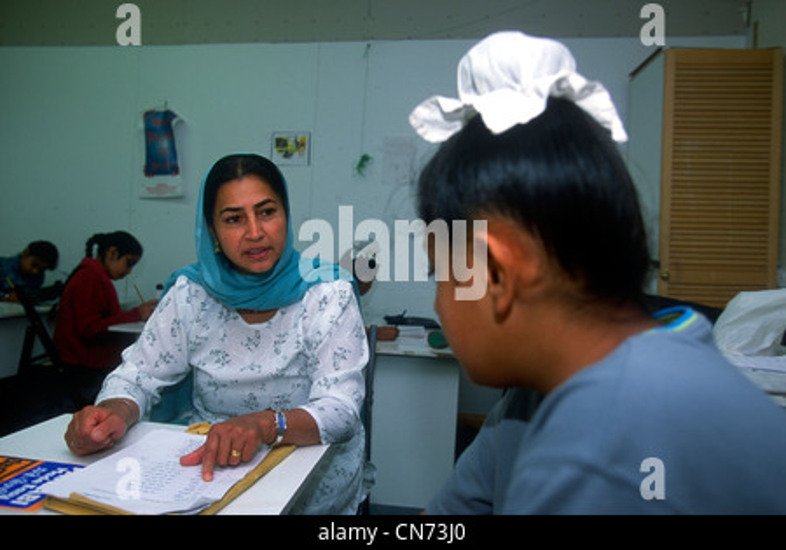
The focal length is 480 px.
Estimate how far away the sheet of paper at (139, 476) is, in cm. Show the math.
Endpoints: (40, 490), (267, 449)
Real span ≈ 35.5 cm
Span in the image = √((267 - 40)² + (490 - 449)²) = 231 px
Depth = focal length × real span / span in the image = 480 × 35.5 / 231 = 73.8 cm
